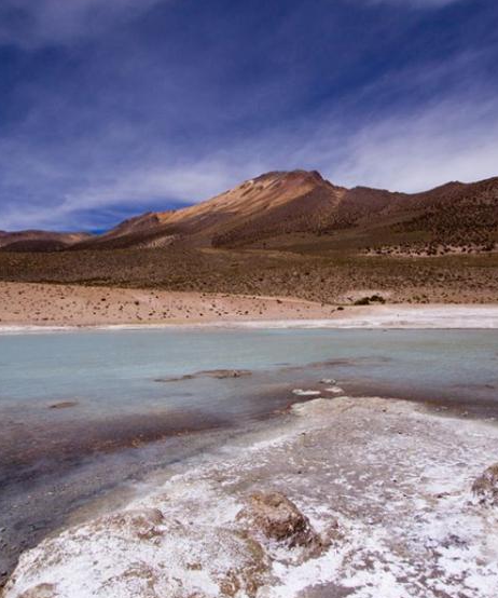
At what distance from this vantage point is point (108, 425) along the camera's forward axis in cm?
696

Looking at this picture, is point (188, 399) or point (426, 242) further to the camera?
point (426, 242)

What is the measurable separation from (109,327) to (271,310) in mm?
9706

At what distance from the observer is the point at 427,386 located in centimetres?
916

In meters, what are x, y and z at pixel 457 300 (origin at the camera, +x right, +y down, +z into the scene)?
(13.66, 0.11, 32.44)

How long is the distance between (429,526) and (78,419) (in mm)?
5401

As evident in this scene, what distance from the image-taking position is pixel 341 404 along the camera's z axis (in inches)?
297

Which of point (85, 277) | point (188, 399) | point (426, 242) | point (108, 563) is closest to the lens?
point (108, 563)

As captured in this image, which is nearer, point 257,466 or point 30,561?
point 30,561

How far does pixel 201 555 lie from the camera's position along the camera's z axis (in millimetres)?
3146

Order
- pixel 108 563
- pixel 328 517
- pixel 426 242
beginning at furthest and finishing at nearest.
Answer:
pixel 426 242, pixel 328 517, pixel 108 563

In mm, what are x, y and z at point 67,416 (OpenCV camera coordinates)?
(-2801, 1804, 7572)

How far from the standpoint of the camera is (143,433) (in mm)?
6561

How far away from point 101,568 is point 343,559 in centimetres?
153

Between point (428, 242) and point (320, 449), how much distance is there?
5782 cm

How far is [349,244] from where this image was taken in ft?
219

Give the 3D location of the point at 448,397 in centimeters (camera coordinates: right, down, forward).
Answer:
(332, 164, 819)

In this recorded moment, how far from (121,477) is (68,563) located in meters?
1.90

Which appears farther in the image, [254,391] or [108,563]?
[254,391]

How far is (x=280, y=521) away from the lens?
345cm

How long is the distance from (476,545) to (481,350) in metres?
12.1

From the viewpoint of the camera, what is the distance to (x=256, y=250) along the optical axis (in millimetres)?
61435

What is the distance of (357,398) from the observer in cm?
794
